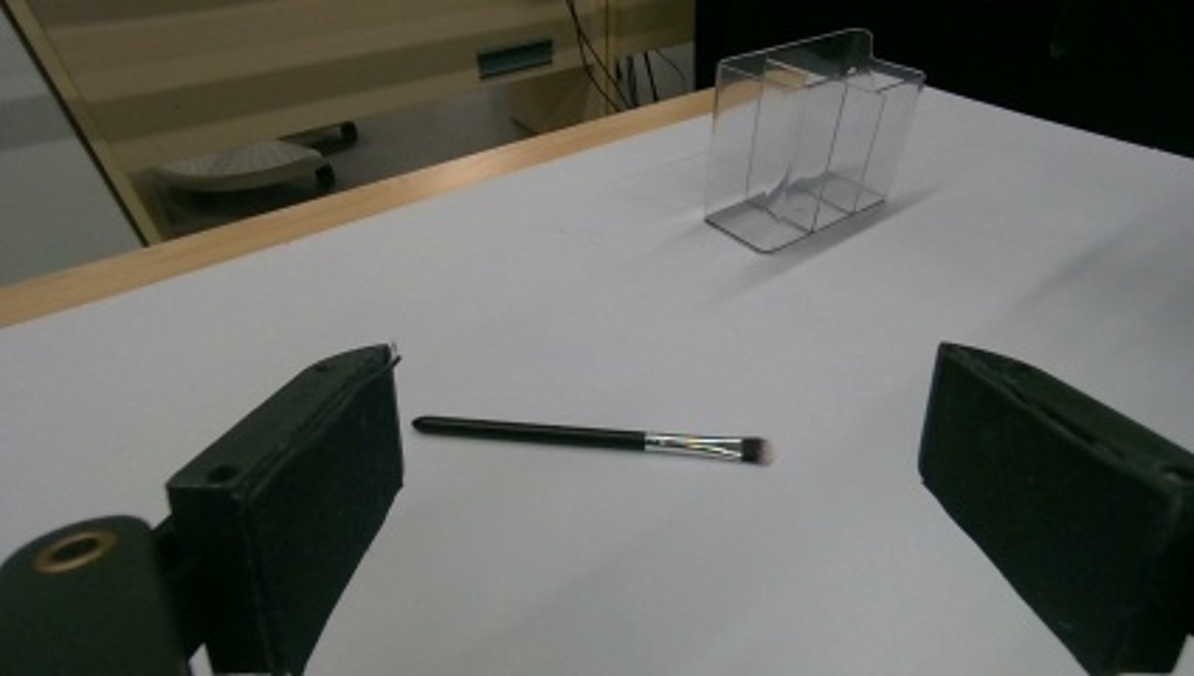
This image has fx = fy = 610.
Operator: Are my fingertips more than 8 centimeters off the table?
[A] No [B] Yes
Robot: B
